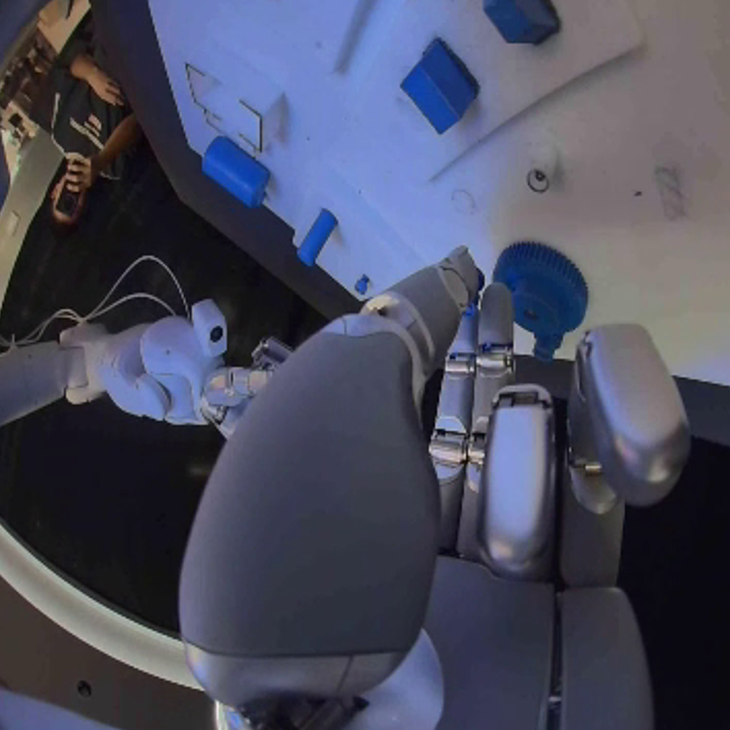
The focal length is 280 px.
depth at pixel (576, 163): 8.2 centimeters
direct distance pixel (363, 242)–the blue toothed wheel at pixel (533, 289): 15.1 centimeters
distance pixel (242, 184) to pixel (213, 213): 38.7 centimeters
